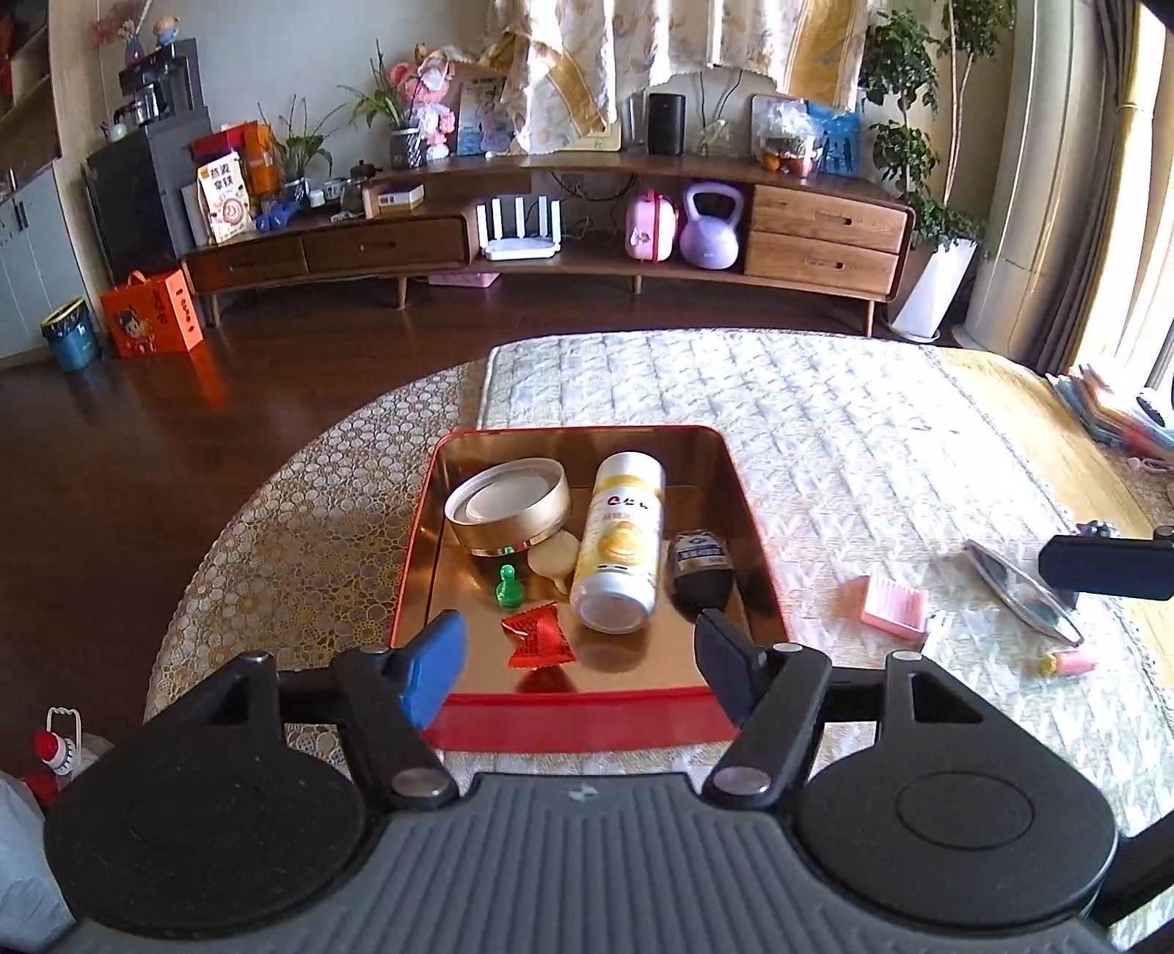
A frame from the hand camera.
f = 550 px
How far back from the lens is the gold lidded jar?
30cm.
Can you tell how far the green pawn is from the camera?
30cm.
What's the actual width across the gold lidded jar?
7cm.
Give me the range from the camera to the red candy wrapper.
26cm.
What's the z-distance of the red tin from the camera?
22cm.
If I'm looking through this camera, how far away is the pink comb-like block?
30cm.
